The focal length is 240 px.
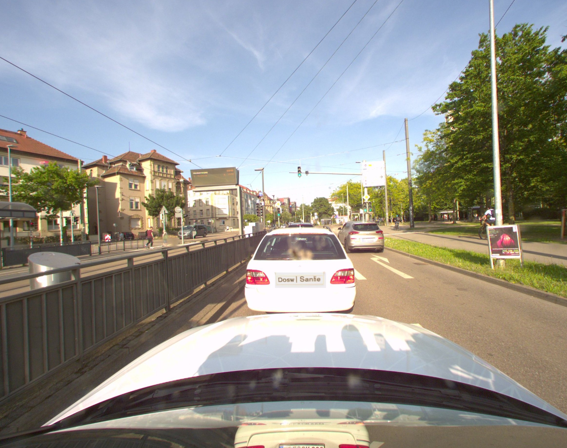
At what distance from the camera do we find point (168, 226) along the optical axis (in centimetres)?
4418

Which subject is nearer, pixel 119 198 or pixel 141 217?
pixel 119 198

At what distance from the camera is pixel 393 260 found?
9302 millimetres

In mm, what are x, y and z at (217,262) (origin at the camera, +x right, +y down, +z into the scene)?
(-1585, 915, 5910)

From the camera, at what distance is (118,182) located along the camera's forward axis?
46.3 meters

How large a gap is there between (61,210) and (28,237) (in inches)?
394

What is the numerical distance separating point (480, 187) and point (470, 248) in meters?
8.54

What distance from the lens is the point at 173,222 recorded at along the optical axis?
53310 millimetres

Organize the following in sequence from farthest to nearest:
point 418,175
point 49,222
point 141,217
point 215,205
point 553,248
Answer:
point 215,205
point 141,217
point 49,222
point 418,175
point 553,248

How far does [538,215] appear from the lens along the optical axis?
41639mm

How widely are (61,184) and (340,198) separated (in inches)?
2266

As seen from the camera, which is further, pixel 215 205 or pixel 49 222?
pixel 215 205

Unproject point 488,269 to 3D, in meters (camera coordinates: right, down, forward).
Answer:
(5.59, 1.24, 6.07)

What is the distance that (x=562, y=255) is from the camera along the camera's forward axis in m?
6.73

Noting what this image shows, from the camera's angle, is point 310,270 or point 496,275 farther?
point 496,275

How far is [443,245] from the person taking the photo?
11218 millimetres

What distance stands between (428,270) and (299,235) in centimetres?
561

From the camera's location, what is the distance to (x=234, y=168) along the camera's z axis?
875 cm

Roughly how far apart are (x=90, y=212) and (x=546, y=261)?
62.1 meters

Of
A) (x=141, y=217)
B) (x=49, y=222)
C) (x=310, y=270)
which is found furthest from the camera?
(x=141, y=217)

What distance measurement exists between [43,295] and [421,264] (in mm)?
11360

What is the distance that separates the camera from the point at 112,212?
4748 centimetres

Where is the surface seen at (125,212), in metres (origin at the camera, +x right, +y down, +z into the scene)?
(-29.47, -2.14, 47.05)
